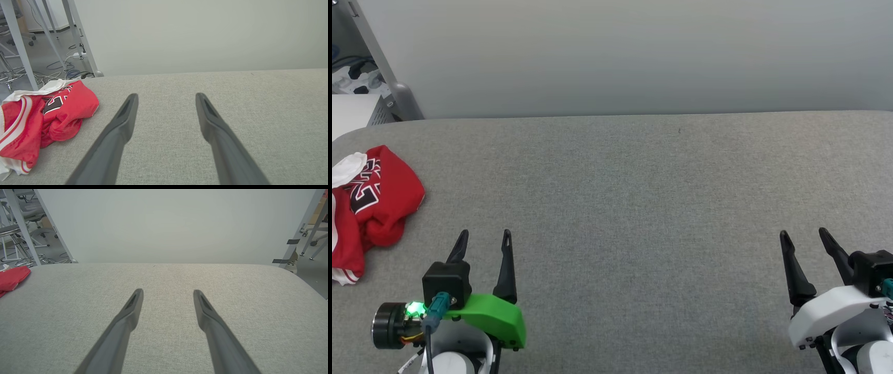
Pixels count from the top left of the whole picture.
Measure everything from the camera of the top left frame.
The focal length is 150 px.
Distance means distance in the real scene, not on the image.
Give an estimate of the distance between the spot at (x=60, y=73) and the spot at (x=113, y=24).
about 101.7 cm

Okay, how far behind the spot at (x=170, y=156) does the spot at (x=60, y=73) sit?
about 106.0 cm

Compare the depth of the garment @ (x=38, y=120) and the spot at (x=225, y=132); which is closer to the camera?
the spot at (x=225, y=132)

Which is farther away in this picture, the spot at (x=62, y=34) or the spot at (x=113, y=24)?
the spot at (x=62, y=34)

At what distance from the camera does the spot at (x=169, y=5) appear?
about 54.7 cm

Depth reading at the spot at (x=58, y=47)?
about 191.6 cm

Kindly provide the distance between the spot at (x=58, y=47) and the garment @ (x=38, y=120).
about 216.2 cm

